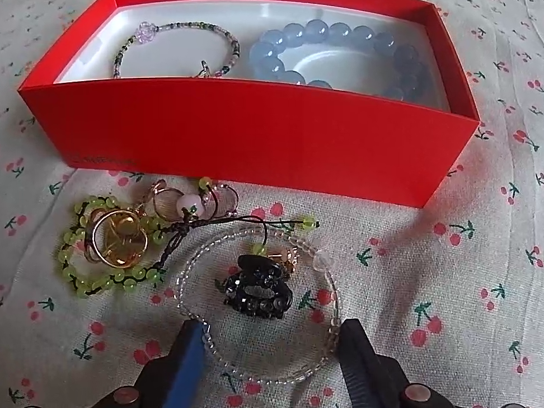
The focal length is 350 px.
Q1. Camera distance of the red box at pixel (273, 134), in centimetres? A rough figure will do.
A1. about 12 centimetres

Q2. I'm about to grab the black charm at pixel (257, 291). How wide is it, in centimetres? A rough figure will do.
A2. about 2 centimetres

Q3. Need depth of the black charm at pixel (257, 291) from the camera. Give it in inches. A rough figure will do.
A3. about 5 inches

